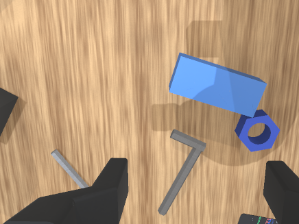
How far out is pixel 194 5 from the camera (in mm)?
249

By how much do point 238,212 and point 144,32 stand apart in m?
0.201

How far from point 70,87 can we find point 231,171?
0.559 feet

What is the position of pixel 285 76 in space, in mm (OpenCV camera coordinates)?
(121, -32, 263)

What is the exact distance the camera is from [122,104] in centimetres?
27.9

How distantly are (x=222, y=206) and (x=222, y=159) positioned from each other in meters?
0.053

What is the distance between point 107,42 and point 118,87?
1.55 inches

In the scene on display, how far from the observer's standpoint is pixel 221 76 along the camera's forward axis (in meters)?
0.242

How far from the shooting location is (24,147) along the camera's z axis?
0.297 meters

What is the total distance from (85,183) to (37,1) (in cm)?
16.7

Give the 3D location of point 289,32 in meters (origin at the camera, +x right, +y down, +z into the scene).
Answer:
(0.119, -0.068, 0.251)

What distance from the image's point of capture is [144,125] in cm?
28.4

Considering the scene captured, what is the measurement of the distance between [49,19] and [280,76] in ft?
0.667

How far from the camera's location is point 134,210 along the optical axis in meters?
0.313

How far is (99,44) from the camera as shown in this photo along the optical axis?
263 mm

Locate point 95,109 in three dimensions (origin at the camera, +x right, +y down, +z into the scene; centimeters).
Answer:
(-4.8, -0.3, 28.1)

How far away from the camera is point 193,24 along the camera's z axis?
0.832ft

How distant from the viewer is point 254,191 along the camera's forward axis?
11.81 inches
